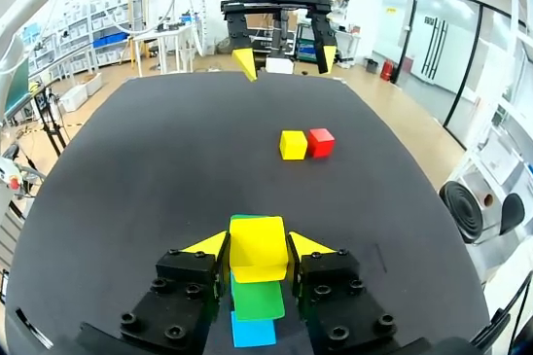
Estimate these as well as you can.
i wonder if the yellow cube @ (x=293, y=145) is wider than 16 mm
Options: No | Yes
Yes
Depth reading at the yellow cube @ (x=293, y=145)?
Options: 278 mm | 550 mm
278 mm
